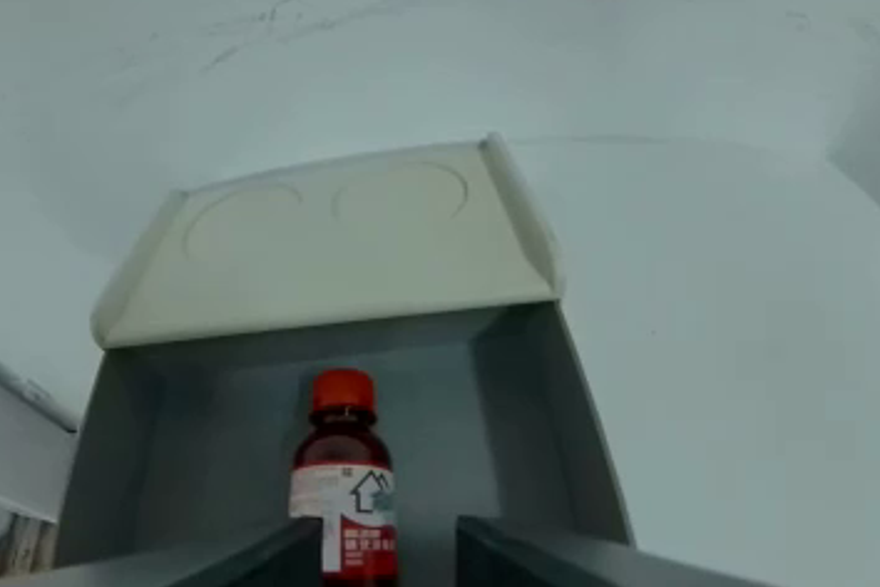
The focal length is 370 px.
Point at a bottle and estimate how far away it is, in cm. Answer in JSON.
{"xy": [341, 481], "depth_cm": 13.9}
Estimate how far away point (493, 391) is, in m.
0.198
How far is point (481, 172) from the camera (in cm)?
21.4
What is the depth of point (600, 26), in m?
0.265
